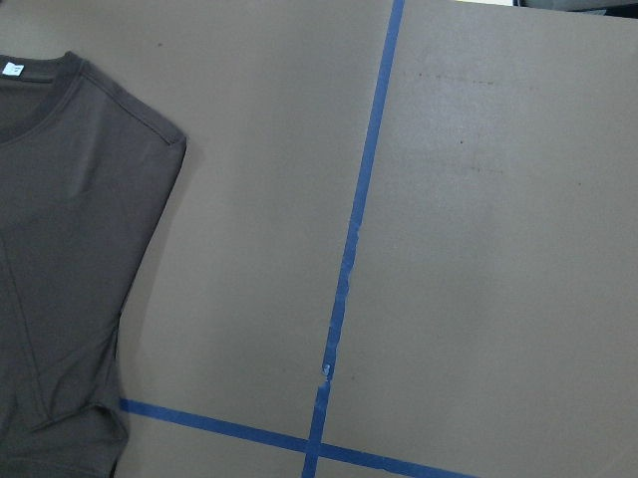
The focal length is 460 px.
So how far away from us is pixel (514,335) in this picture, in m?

0.358 meters

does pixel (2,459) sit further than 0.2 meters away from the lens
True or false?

True

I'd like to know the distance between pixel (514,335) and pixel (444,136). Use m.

0.172 meters

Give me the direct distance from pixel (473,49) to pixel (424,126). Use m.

0.086 meters

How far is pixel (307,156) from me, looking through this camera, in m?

0.402 meters

